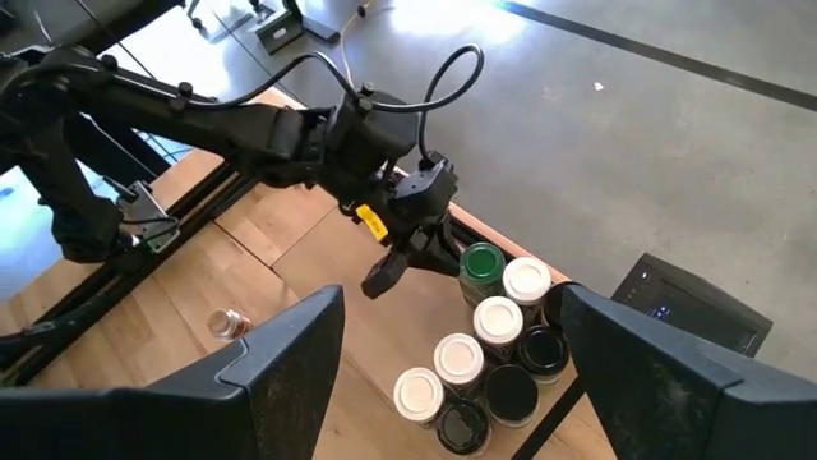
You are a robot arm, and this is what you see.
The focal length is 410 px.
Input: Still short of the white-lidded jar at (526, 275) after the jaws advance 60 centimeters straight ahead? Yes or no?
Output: No
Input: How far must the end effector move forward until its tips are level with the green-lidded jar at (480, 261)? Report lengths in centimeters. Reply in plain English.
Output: The axial distance from the jaws to the green-lidded jar at (480, 261) is 28.0 centimeters.
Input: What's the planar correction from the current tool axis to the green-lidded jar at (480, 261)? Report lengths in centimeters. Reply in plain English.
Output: Aligning the claw with the green-lidded jar at (480, 261) in the gripper frame takes 5.3 centimeters right and 11.6 centimeters down.
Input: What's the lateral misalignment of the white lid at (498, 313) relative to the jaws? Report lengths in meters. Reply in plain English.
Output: Lining my fingers up with the white lid at (498, 313) takes a sideways move of 0.064 meters right.
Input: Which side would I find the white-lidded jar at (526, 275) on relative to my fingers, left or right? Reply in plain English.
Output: To line up with the white-lidded jar at (526, 275), the gripper must shift right.
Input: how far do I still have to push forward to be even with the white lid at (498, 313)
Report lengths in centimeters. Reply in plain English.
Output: Projected onto the approach axis, the distance from the fingertips to the white lid at (498, 313) comes to 23.5 centimeters.
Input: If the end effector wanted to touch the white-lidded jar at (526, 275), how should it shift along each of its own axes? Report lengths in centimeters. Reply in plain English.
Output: Using the gripper's own axes, the move from the fingertips to the white-lidded jar at (526, 275) is 9.4 centimeters right, 12.2 centimeters down and 26.0 centimeters forward.
